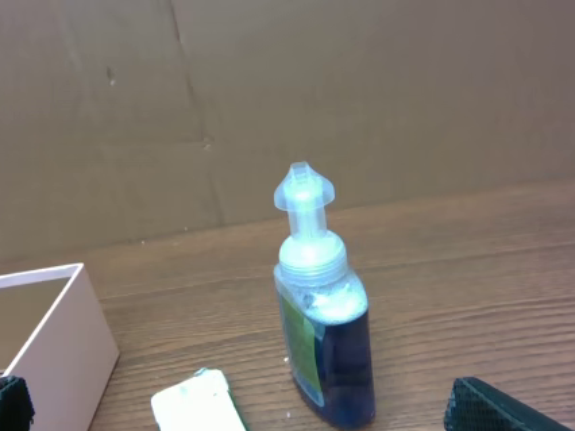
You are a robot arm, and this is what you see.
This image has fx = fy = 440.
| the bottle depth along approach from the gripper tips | 16.0 cm |
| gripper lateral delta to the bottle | 5.2 cm to the right |
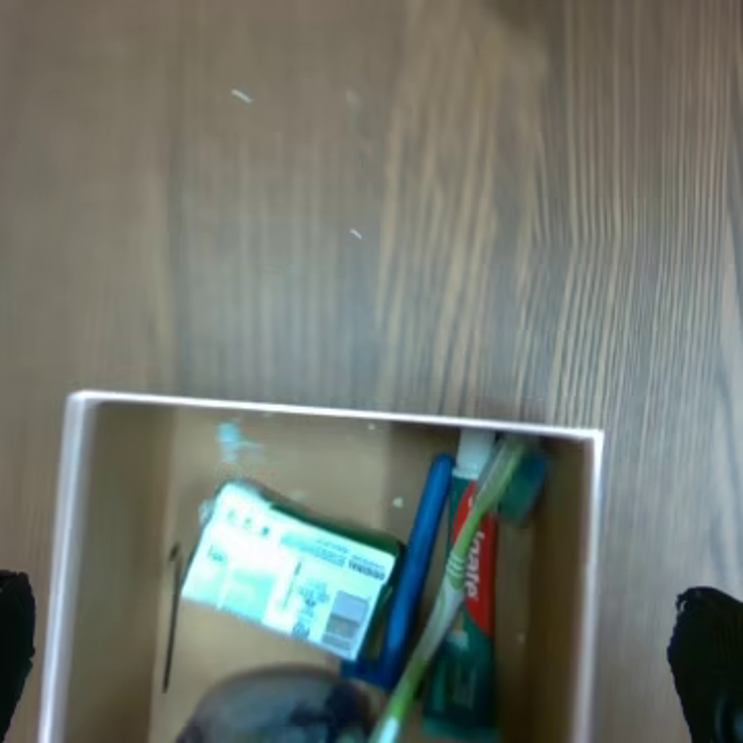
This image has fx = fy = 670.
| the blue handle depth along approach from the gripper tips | 14.7 cm |
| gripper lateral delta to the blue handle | 1.3 cm to the right |
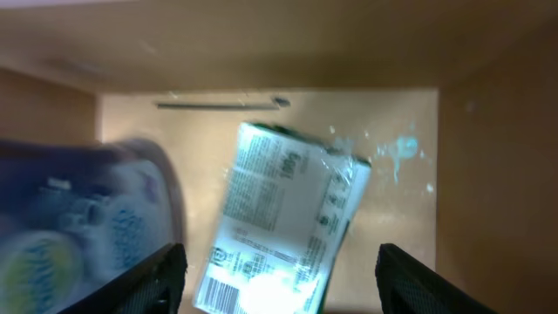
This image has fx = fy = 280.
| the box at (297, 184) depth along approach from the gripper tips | 2.5 cm |
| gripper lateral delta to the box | 0.8 cm to the right |
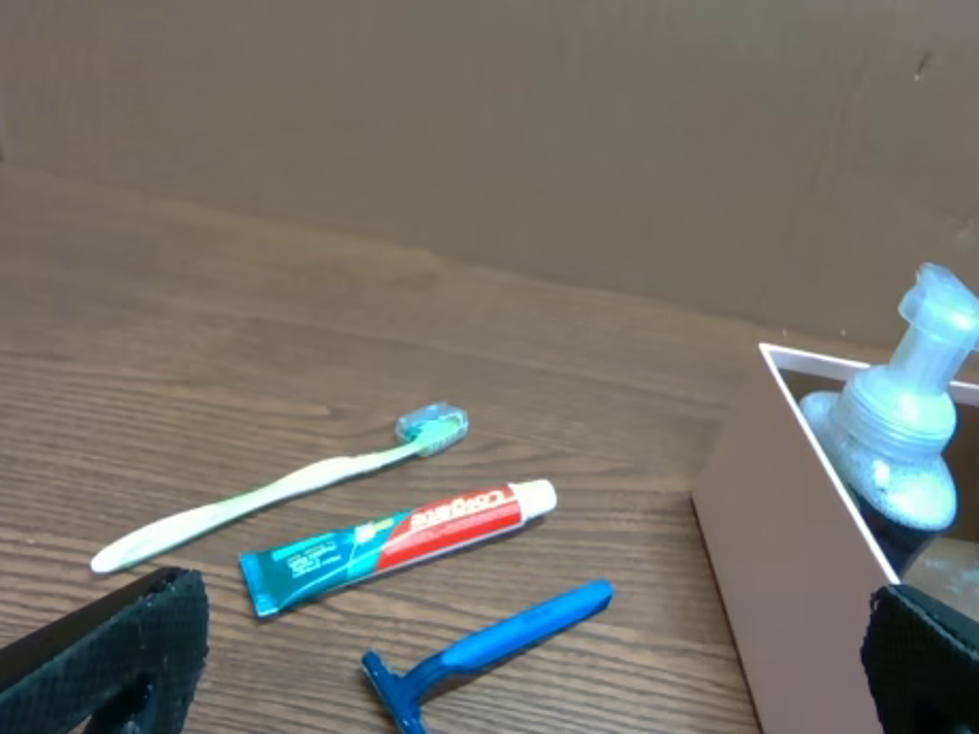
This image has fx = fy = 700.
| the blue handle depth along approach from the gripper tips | 14.4 cm |
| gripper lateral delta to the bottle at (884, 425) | 13.6 cm to the right |
